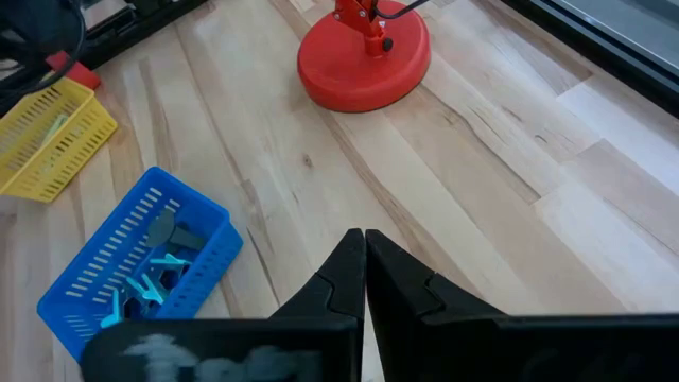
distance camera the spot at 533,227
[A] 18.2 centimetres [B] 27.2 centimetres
B
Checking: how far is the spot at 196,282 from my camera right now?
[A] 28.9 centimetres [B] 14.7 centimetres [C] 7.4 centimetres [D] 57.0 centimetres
A
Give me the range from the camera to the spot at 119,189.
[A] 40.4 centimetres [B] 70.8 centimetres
A
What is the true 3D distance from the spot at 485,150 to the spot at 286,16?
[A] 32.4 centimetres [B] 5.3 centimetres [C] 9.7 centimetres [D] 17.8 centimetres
A
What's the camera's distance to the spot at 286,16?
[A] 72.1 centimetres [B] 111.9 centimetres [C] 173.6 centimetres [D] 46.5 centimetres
D
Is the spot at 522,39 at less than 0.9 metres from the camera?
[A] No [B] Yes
B
